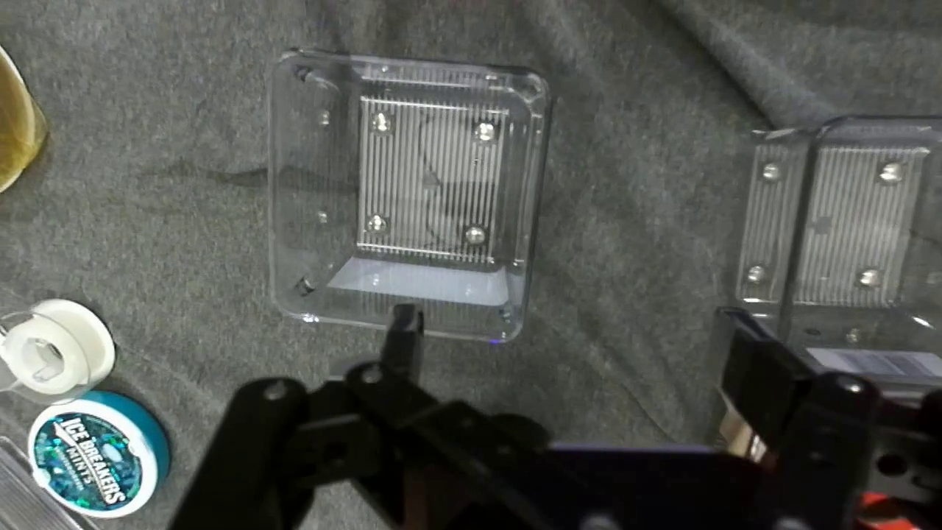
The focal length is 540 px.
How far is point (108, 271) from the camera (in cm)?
30.7
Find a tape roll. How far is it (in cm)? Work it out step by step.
Pixel: (59, 350)
Opposite edges: (58, 299), (58, 401)
Apparent span = 401 − 299 = 102 px
Physical span ≈ 5.8 cm
Distance from the camera = focal length × physical span / apparent span = 540 × 5.8 / 102 = 30.7 cm
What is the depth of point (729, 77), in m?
0.250
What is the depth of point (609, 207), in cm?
27.0
